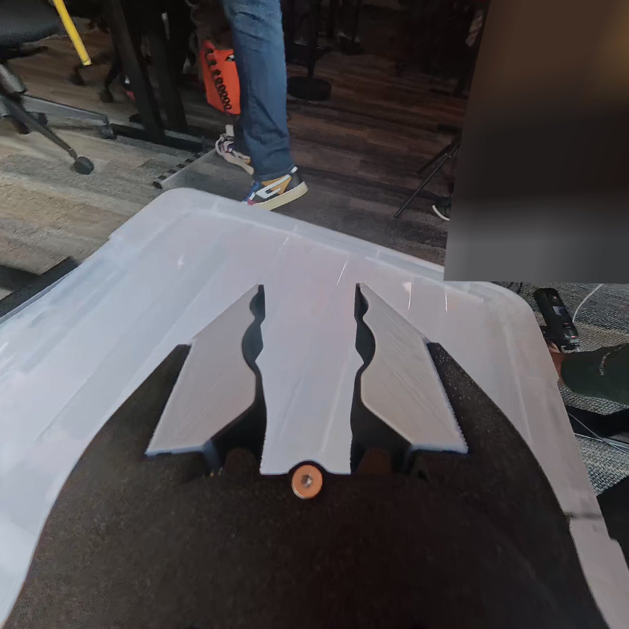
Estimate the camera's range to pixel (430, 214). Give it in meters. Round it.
1.28 meters
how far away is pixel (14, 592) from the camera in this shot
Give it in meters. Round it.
0.15 meters
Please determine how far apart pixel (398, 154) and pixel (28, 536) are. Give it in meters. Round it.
2.03 meters
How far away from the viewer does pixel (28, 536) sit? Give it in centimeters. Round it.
17 centimeters
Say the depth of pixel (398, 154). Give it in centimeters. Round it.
168 centimeters
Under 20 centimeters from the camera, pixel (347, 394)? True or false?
False
